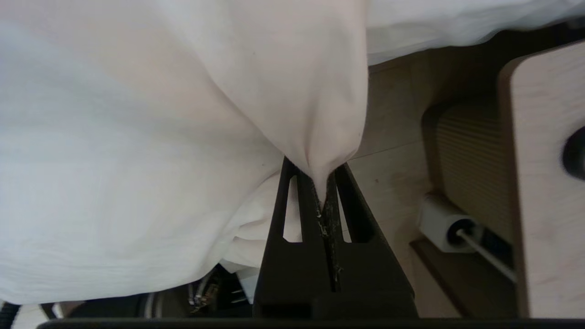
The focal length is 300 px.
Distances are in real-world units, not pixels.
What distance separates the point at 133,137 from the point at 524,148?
340mm

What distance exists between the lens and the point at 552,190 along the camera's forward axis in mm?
293

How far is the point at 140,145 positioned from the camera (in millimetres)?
191

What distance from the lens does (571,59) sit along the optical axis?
26.4 cm

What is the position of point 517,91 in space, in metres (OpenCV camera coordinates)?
(0.207, -0.069, 0.271)

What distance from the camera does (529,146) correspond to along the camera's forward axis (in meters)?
0.283

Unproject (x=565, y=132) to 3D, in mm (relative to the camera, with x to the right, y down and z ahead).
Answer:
(259, -32, 279)

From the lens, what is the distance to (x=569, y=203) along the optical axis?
29.5 cm

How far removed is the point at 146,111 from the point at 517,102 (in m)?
0.313

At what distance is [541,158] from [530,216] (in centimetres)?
6.0

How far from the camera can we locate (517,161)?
0.940 feet

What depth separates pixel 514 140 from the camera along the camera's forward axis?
282mm

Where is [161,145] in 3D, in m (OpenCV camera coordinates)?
(-0.086, -0.013, 0.192)

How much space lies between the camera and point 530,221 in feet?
0.988

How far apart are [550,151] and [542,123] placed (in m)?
0.030

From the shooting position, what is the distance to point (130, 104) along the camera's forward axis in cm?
17.6
